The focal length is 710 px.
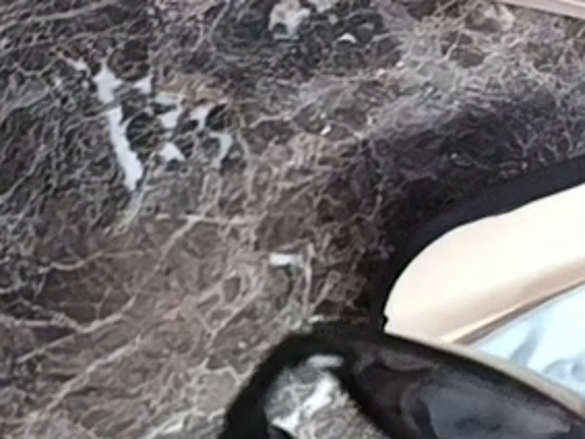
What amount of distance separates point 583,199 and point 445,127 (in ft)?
0.196

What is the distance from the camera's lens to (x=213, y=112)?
22.4 centimetres

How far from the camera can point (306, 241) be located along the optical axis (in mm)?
230

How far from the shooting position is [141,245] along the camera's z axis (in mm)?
212

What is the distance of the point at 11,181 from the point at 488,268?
0.150 meters

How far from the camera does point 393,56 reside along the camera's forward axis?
250mm

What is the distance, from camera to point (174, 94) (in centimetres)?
22.1

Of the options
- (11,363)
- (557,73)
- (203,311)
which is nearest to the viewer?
(11,363)

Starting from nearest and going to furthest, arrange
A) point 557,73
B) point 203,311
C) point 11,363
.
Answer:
point 11,363
point 203,311
point 557,73

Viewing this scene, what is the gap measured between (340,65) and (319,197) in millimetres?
47

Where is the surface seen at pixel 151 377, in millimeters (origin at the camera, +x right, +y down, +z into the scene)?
(-42, 48, 208)

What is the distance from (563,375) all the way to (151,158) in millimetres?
155

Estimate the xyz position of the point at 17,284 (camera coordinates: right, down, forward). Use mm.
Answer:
(-81, 19, 198)

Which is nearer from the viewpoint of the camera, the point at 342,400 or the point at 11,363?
the point at 11,363

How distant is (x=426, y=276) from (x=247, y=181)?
6.4cm

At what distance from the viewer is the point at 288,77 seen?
0.235 m

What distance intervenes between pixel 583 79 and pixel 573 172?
9.1cm

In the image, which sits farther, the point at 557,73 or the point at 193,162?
the point at 557,73

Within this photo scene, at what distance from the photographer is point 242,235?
0.732 ft

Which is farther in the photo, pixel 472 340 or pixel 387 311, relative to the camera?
pixel 472 340

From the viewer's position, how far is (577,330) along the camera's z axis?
0.243m

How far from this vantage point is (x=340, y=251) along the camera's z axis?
0.234m

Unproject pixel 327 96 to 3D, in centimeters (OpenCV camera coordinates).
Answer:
(1.2, -4.2, 23.9)
